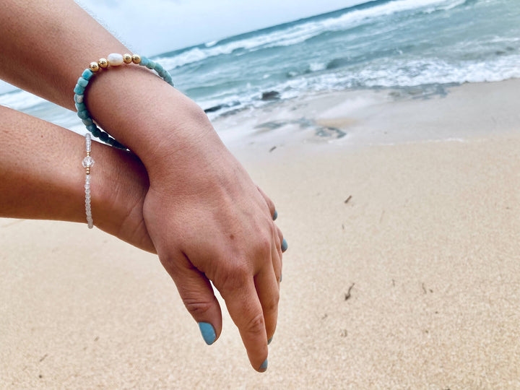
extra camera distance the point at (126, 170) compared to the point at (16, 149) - 39 millimeters.
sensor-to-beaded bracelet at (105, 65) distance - 267 millimeters.
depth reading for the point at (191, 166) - 254 millimeters.
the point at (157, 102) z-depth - 266 millimeters.
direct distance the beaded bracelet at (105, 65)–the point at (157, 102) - 38 millimeters.
